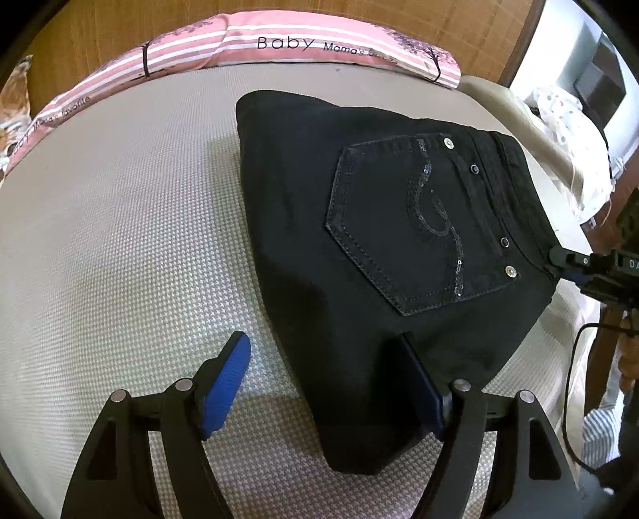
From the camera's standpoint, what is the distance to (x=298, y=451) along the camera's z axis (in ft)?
0.33

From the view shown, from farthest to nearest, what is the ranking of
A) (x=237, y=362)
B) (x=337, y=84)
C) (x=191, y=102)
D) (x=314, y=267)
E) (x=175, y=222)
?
1. (x=337, y=84)
2. (x=191, y=102)
3. (x=175, y=222)
4. (x=314, y=267)
5. (x=237, y=362)

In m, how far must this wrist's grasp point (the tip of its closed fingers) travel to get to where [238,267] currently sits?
0.06

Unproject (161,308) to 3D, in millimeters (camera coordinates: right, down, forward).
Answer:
(-94, 23, 122)

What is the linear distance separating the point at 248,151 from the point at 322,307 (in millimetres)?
104

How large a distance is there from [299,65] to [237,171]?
0.31 meters

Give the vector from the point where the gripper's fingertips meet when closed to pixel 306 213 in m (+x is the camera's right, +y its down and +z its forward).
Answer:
(-0.008, -0.066, 0.001)

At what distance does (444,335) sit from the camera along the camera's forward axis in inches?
4.67

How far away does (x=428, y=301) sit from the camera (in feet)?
0.42

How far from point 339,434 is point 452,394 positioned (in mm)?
56

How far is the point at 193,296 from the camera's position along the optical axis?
129 mm

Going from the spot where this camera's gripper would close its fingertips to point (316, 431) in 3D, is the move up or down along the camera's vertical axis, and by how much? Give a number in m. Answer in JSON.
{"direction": "down", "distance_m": 0.048}

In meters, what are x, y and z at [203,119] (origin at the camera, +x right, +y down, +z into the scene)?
(-0.128, -0.163, 0.207)

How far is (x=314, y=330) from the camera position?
0.366ft

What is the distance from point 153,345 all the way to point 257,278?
7.6 centimetres

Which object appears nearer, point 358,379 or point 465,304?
point 358,379

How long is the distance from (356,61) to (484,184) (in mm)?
382

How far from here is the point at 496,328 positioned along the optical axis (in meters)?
0.12

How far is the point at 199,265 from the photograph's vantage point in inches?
5.39

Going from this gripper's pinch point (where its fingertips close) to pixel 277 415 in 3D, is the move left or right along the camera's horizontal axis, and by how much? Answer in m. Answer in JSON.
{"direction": "left", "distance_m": 0.022}

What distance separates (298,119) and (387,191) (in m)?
0.07

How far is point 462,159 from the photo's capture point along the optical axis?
6.36 inches

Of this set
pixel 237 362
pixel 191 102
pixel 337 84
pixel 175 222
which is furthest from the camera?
pixel 337 84

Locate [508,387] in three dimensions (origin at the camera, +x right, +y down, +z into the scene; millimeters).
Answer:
(142, 89, 130)

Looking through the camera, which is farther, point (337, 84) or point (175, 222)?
point (337, 84)

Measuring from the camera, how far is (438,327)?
120 millimetres

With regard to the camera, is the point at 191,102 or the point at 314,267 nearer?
the point at 314,267
